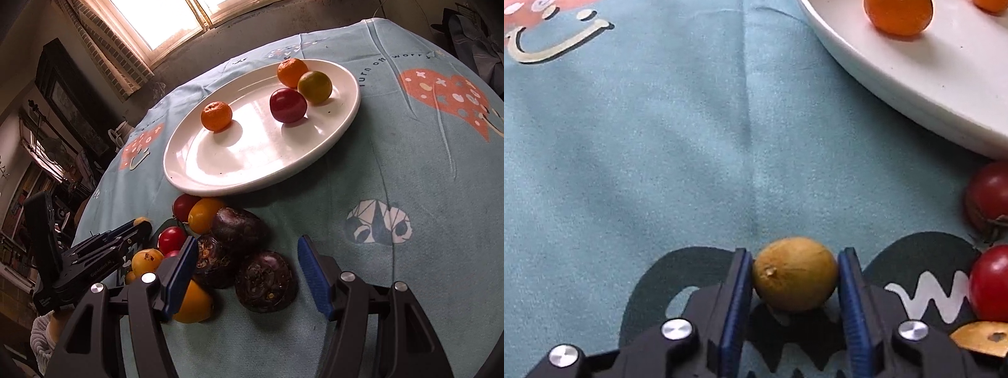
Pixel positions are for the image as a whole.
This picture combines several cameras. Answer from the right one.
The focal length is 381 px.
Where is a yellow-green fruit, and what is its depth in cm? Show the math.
Position in the image: (795, 274)
Edge pixels: (790, 237), (800, 312)
Span in pixels = √((800 − 790)² + (312 − 237)²) = 76 px
True span ≈ 2.4 cm
Distance from the camera = focal length × true span / span in pixels = 381 × 2.4 / 76 = 12.0 cm
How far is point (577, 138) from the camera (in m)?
0.152
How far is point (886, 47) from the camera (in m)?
0.215
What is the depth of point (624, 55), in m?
0.189
